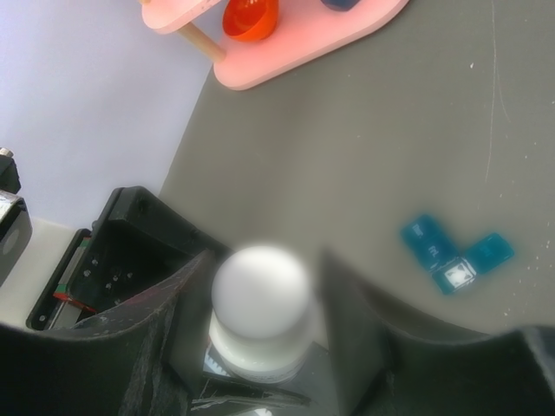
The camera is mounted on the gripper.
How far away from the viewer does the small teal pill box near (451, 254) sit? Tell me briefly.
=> Estimated at 36.2 centimeters.
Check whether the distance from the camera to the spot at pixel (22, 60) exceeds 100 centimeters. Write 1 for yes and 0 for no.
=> 0
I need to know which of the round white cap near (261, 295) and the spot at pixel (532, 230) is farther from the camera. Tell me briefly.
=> Probably the spot at pixel (532, 230).
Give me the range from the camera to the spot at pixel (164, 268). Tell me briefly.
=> Around 19.4 centimeters.
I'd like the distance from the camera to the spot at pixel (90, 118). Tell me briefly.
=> Estimated at 63.5 centimeters.
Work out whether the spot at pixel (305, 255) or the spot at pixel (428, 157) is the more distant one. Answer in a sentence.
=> My answer is the spot at pixel (305, 255).
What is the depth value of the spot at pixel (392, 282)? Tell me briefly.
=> About 41.2 centimeters.
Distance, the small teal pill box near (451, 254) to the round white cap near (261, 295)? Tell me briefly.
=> About 30.1 centimeters apart.
